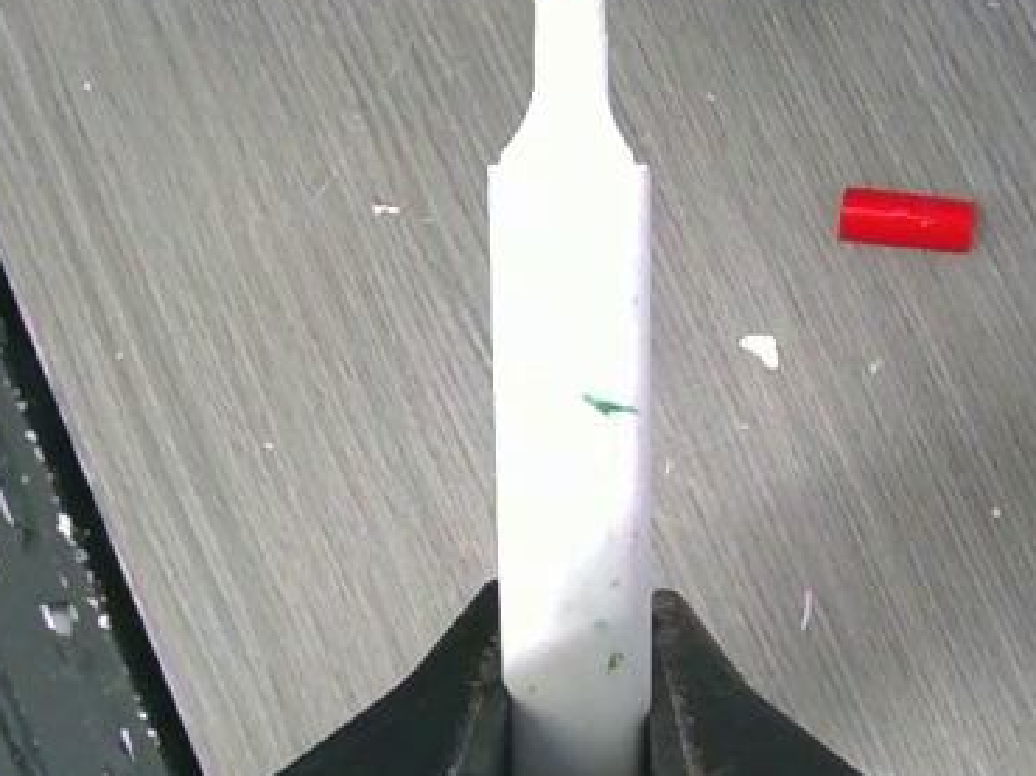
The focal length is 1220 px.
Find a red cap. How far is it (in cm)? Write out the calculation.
Pixel: (883, 214)
Endpoints: (840, 213), (973, 227)
Span in the image = √((973 - 840)² + (227 - 213)²) = 134 px
Physical span ≈ 3.0 cm
Distance = focal length · physical span / span in the image = 1220 · 3.0 / 134 = 27.3 cm
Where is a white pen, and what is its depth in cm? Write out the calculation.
Pixel: (569, 183)
Endpoints: (496, 502), (647, 499)
Span in the image = √((647 - 496)² + (502 - 499)²) = 151 px
Physical span ≈ 1.2 cm
Distance = focal length · physical span / span in the image = 1220 · 1.2 / 151 = 9.7 cm
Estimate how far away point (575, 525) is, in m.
0.097
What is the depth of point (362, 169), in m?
0.321
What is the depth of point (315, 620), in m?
0.331
